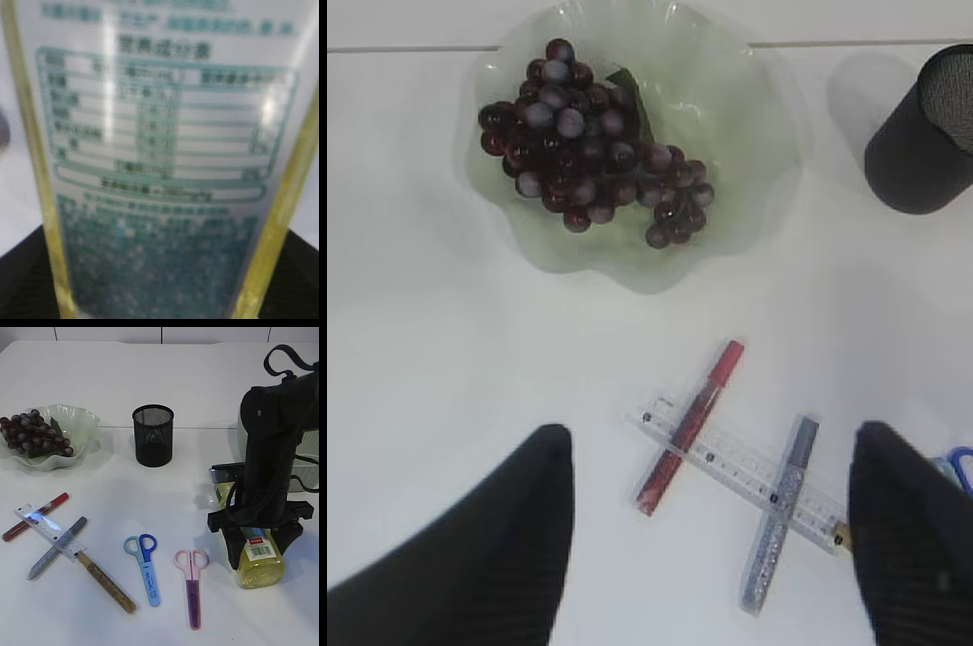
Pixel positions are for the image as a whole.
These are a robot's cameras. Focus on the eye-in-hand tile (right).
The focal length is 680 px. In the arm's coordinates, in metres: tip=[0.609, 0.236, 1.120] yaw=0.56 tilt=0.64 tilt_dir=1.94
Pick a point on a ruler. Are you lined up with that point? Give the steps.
Ruler: pixel (735, 466)
Going straight down, the gripper lands at: (632, 470)
Error right in the picture ≈ 0.070 m
Error up in the picture ≈ 0.003 m
Picture right, in the arm's axes = (cos(yaw), sin(yaw)) = (cos(0.56), sin(0.56)) = (0.847, 0.531)
Picture up, in the arm's axes = (-sin(yaw), cos(yaw)) = (-0.531, 0.847)
Move = error right · picture right + error up · picture up = 0.070 · (0.847, 0.531) + 0.003 · (-0.531, 0.847) = (0.058, 0.040) m
Goal = tip + move = (0.609, 0.236) + (0.058, 0.040) = (0.667, 0.276) m
Length of the move = √(0.058² + 0.040²) = 0.070 m
Lined up (within 0.02 m)? 0.070 ≥ 0.02, so no
